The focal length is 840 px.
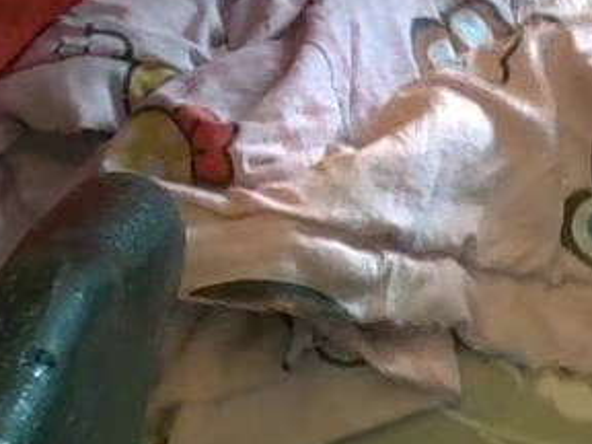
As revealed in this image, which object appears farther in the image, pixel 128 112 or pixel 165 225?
pixel 128 112

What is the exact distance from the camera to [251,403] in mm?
447

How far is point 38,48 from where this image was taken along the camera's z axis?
48.9cm

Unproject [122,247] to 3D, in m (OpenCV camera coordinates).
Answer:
(-0.017, 0.002, 0.083)

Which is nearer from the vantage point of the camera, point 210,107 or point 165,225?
point 165,225

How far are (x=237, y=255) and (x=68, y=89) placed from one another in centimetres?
14.5

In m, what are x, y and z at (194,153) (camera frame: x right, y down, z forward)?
(-0.052, -0.036, 0.435)

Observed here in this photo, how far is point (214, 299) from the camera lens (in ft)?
1.41

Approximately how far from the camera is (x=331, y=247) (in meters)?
0.42

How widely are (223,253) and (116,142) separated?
97 millimetres

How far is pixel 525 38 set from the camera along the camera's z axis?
0.52 m

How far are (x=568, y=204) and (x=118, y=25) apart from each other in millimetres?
289

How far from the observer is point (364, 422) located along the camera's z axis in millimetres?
444

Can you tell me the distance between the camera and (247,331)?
45.4 centimetres

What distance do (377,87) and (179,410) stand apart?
0.23m

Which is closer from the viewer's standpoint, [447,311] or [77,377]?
[77,377]

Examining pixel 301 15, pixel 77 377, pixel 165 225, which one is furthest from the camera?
pixel 301 15

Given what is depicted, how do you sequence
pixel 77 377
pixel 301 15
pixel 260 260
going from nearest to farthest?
pixel 77 377 → pixel 260 260 → pixel 301 15

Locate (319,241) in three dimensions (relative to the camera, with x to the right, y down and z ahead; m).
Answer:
(0.012, 0.010, 0.417)

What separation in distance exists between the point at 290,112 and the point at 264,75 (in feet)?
0.16

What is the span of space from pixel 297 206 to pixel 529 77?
0.18 metres

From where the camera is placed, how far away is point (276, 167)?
42.6cm

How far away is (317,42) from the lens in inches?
19.40
